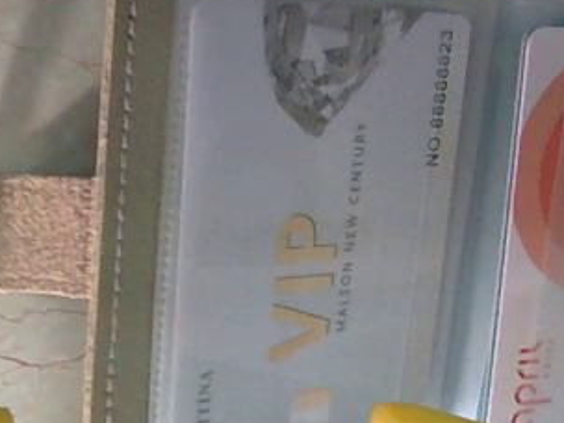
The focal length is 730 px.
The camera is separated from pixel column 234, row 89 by 5 inches.
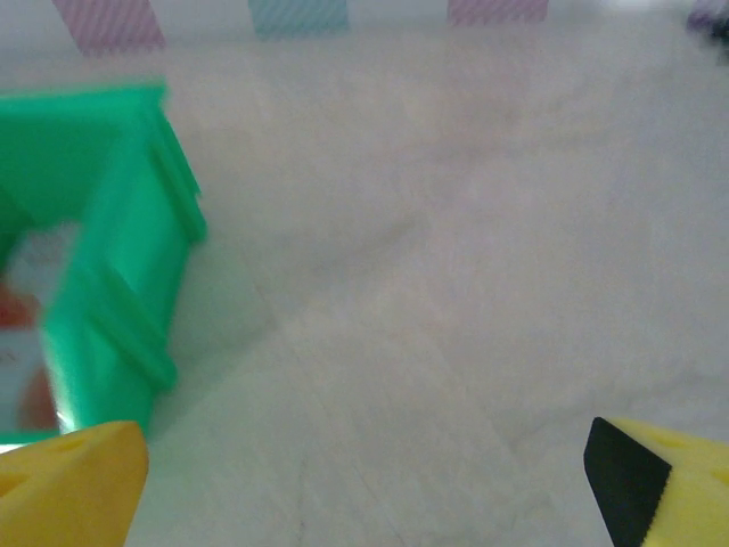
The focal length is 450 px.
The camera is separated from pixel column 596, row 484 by 4 inches.
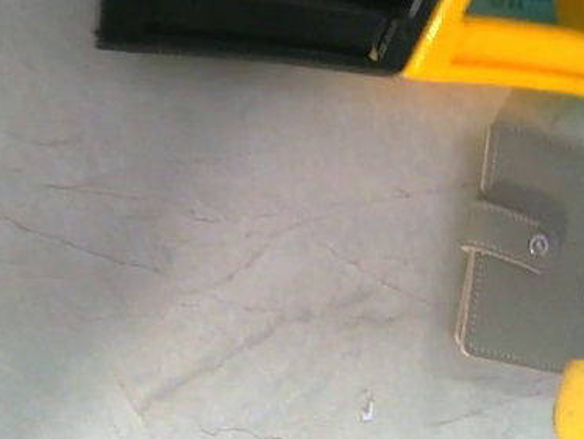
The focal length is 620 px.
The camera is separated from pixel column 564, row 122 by 13 inches.
